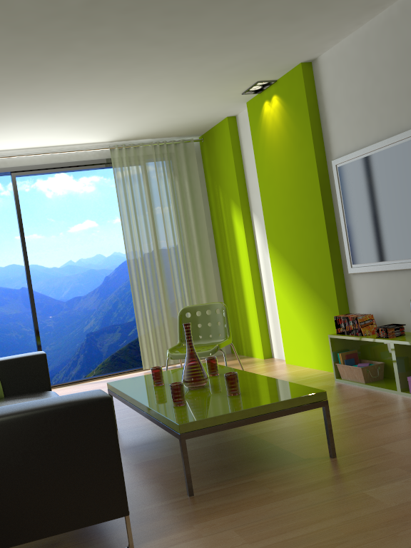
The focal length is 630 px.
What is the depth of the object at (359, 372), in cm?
494.6
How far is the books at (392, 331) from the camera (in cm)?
453.9
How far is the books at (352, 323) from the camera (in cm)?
492.8
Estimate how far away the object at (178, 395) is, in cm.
344.2
